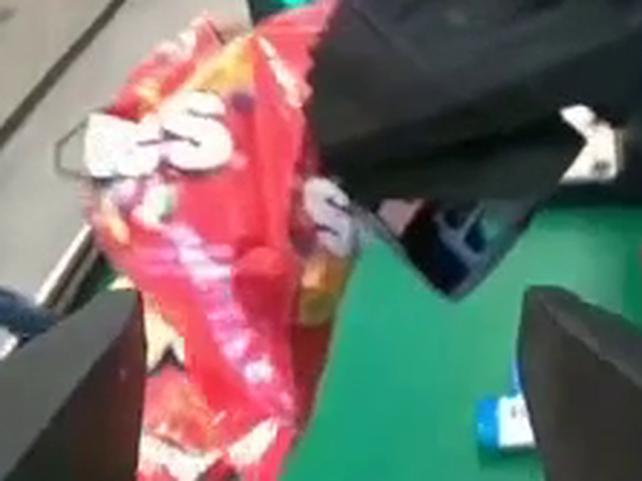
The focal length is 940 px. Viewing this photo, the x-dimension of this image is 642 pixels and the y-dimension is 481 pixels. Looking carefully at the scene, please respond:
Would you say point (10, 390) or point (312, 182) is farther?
point (312, 182)

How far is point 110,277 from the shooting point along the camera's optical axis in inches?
24.60

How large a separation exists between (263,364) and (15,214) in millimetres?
2451

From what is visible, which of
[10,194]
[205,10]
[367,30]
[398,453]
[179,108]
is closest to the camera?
[179,108]

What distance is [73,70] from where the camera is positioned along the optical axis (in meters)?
3.08

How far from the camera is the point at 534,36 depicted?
0.492ft

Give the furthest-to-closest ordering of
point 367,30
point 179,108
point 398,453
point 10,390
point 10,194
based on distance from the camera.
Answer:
1. point 10,194
2. point 398,453
3. point 367,30
4. point 179,108
5. point 10,390

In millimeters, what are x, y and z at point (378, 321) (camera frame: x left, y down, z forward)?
(-32, 46, 554)

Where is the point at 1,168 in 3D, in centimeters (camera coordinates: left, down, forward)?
(93.3, -21.1, 265.1)

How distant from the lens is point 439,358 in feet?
1.71

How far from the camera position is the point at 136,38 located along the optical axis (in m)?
3.17

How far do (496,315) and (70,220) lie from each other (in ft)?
6.43

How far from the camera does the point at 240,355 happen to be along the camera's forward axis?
12.2cm

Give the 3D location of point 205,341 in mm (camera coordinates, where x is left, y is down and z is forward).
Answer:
(15, 13, 124)

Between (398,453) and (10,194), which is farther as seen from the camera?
(10,194)

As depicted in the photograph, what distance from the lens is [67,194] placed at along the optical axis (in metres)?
2.46

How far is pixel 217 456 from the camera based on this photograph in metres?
0.48

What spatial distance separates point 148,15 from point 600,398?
339.4cm

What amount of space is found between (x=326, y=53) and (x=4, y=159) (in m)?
2.71

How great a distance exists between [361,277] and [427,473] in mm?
155

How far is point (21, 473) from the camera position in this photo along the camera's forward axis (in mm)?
63

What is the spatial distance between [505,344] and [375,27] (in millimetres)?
395
